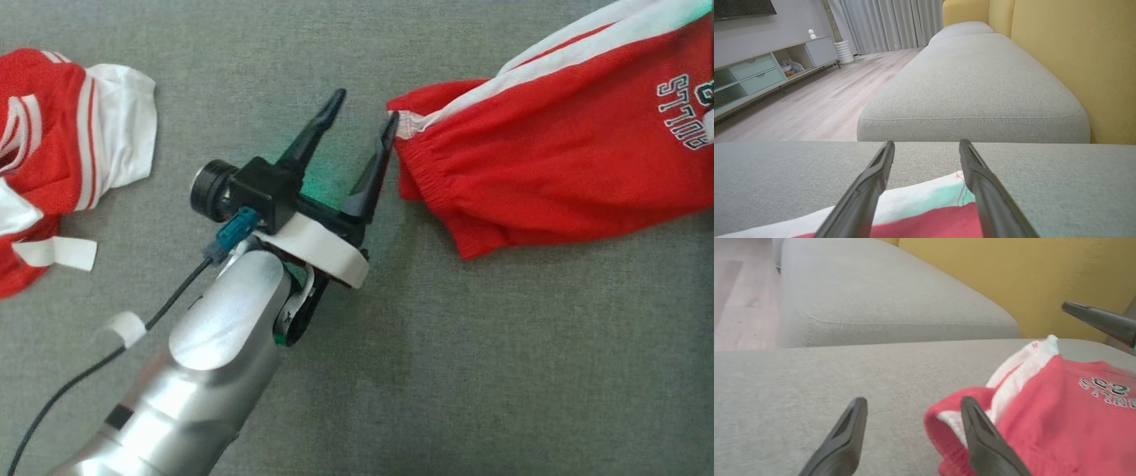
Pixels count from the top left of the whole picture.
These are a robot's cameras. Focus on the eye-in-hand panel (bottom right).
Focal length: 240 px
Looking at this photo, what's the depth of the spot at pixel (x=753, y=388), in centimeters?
That's 17.9 centimeters.
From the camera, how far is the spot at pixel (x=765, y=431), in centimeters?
Estimated at 14.5 centimeters.
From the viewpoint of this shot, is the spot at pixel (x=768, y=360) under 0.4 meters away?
yes
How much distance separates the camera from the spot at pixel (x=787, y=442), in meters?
The spot at pixel (x=787, y=442) sits about 0.141 meters away.
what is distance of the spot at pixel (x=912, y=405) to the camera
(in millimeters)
It's 196 millimeters away.
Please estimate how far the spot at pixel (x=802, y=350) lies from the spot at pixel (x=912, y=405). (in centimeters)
About 14.3 centimeters apart.
